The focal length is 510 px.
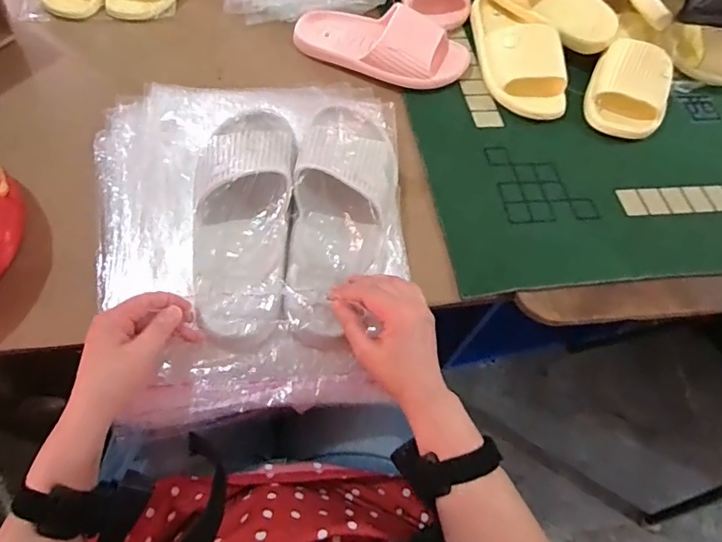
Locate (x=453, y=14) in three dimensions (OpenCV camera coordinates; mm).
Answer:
(144, -405, 794)

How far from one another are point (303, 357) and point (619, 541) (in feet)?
3.401

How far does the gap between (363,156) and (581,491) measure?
3.377ft

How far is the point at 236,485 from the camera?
1.692ft

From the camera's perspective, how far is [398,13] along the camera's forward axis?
2.310 feet

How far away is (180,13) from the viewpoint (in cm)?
74.7

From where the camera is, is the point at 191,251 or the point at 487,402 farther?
the point at 487,402

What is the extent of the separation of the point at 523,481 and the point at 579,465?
0.181m

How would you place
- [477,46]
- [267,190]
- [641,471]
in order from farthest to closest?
[641,471]
[477,46]
[267,190]

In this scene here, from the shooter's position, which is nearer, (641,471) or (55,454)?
(55,454)

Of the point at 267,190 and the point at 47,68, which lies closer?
the point at 267,190

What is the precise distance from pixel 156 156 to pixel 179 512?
385 millimetres

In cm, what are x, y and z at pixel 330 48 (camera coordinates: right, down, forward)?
(-4.8, -33.0, 73.8)

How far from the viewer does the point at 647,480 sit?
4.345 feet

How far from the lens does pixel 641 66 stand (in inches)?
28.18

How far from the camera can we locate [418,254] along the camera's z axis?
0.604 m

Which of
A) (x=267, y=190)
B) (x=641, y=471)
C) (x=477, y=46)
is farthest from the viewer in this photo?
(x=641, y=471)

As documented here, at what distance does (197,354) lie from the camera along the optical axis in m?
0.505

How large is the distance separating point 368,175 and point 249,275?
170mm

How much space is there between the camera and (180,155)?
58.6 cm

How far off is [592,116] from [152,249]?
622 mm

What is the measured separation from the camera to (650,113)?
2.402 feet

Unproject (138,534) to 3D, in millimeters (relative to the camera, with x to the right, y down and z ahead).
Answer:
(-221, 259, 506)
